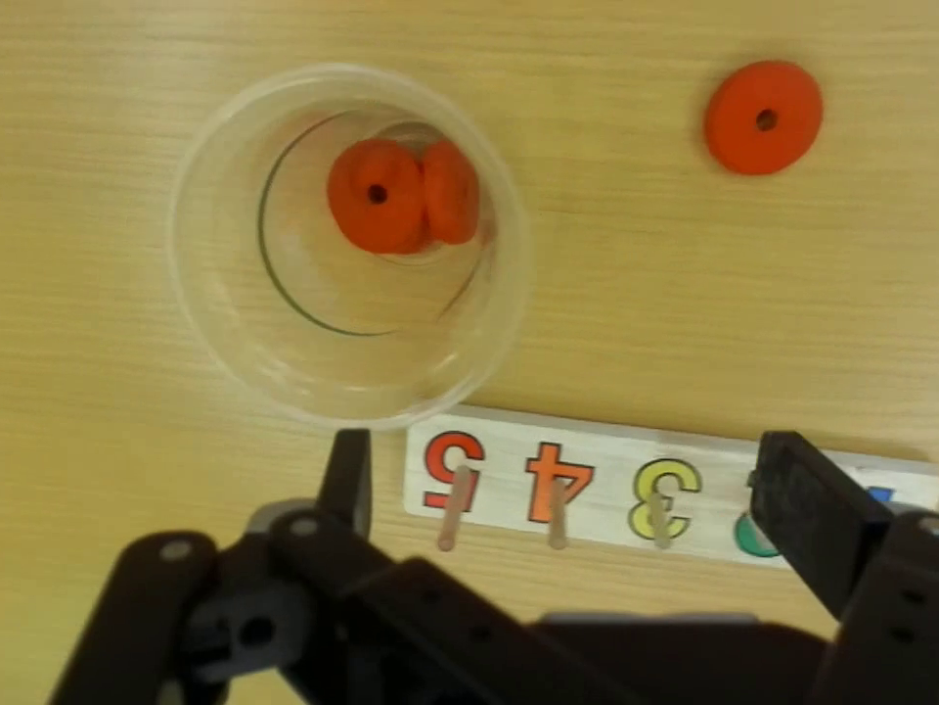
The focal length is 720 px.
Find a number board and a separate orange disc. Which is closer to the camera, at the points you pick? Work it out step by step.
Number board: at (608, 491), depth ≈ 31.0 cm
Separate orange disc: at (741, 134), depth ≈ 24.5 cm
Depths: 24.5 < 31.0
Answer: separate orange disc
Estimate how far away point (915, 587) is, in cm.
9.3
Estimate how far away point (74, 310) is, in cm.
32.1
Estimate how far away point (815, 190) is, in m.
0.257
